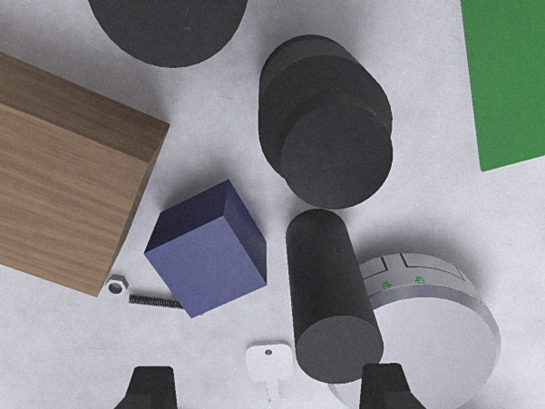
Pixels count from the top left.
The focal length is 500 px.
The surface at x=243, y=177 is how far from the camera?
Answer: Close to 22.9 centimetres.
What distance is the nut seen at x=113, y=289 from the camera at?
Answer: Its depth is about 25.2 centimetres.
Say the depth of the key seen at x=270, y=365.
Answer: About 27.5 centimetres from the camera.
